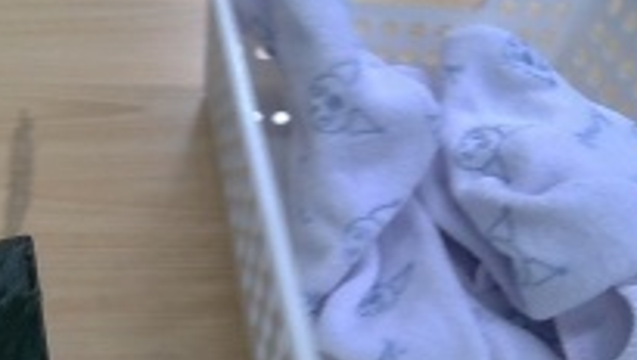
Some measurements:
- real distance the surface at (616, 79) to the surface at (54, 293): 28 centimeters
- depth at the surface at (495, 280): 24 centimeters
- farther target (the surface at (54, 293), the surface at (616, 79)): the surface at (616, 79)
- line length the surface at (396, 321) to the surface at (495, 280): 4 centimeters
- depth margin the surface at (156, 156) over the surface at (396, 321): 7 centimeters
